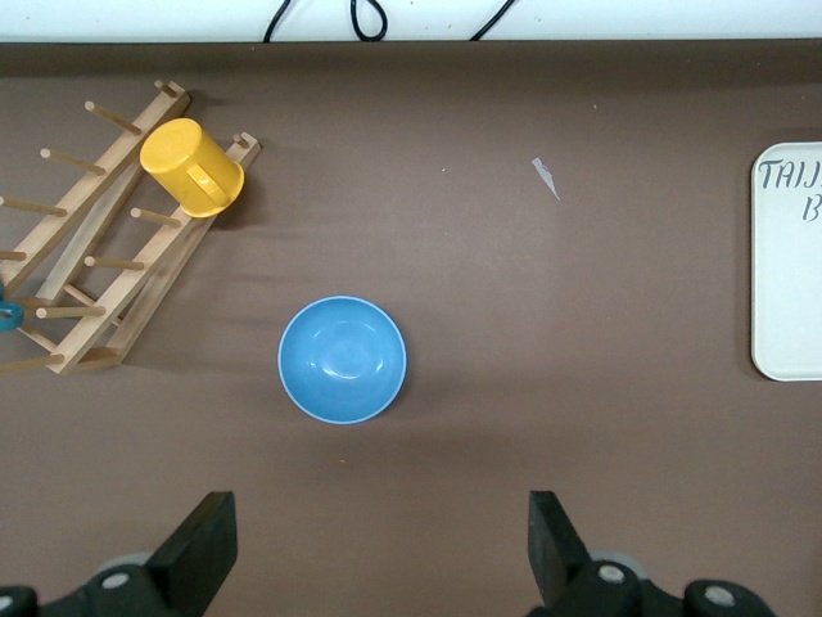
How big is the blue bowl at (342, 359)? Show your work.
Physical span ≈ 13.6 cm
Edge pixels: (297, 314), (388, 406)
Apparent span = √((388 − 297)² + (406 − 314)²) = 129 px
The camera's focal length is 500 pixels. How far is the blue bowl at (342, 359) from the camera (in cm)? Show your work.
Distance from the camera = focal length × physical span / apparent span = 500 × 13.6 / 129 = 52.7 cm
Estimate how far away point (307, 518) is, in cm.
57.5
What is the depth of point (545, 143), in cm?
56.0
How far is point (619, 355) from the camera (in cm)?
56.4
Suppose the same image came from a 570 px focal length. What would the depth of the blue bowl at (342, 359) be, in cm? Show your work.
Distance from the camera = focal length × physical span / apparent span = 570 × 13.6 / 129 = 60.1 cm
